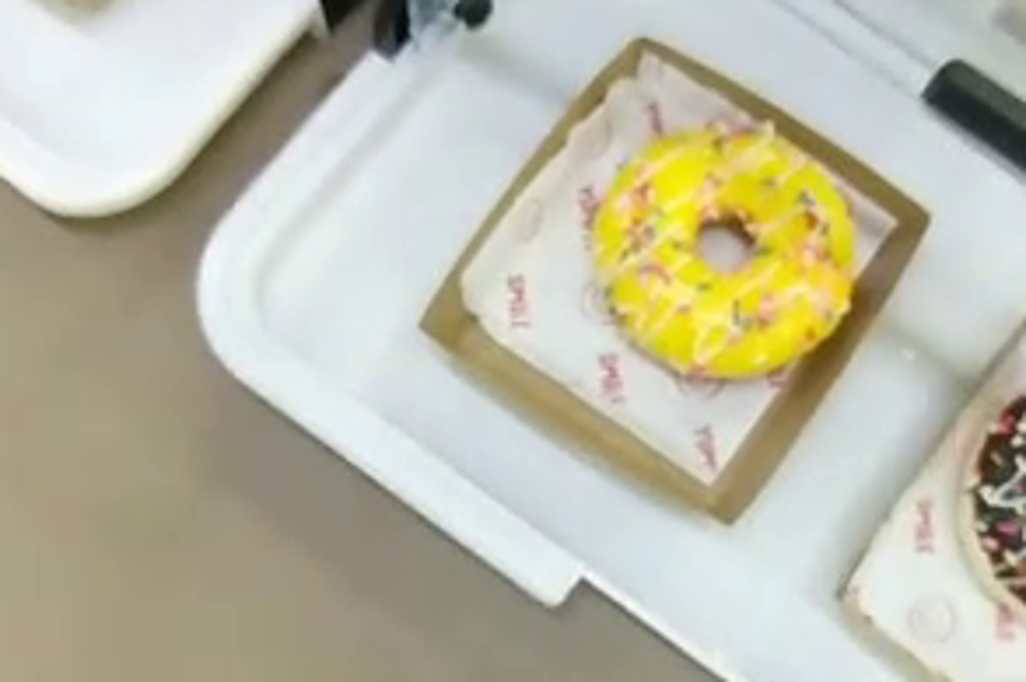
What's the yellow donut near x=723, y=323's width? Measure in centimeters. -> 9.1 centimeters or so.
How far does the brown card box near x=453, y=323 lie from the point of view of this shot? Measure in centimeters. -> 43.6 centimeters or so.
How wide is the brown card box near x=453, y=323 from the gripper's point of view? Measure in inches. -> Something like 5.3 inches.
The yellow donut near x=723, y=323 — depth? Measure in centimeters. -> Approximately 43.2 centimeters.
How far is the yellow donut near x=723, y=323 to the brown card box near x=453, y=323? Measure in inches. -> They're about 3.7 inches apart.
